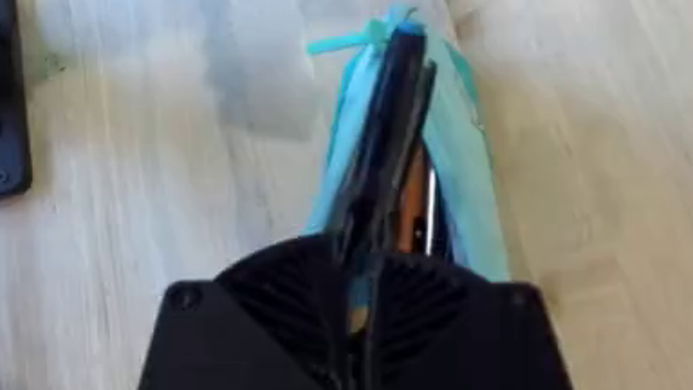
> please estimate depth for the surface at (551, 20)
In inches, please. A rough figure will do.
Approximately 16 inches.
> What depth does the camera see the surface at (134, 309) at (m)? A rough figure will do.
Approximately 0.40 metres.
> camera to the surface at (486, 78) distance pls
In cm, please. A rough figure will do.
Approximately 40 centimetres.
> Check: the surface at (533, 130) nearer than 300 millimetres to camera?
Nope.
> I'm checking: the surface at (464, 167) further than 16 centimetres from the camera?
Yep.
